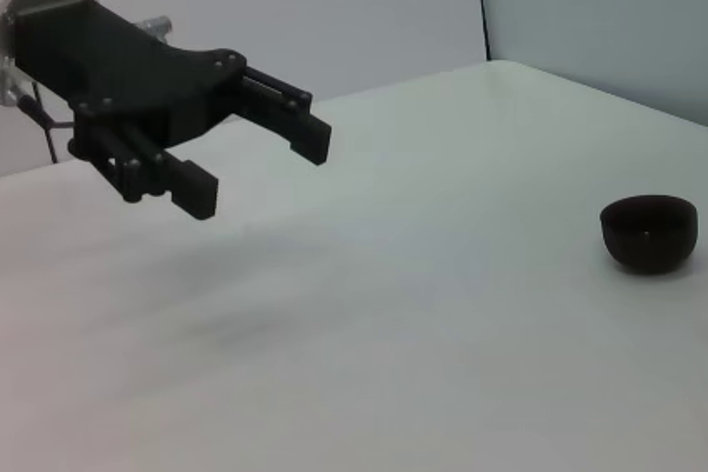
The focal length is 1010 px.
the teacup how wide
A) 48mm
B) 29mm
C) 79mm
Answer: A) 48mm
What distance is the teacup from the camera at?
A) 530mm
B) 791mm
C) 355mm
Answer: A) 530mm
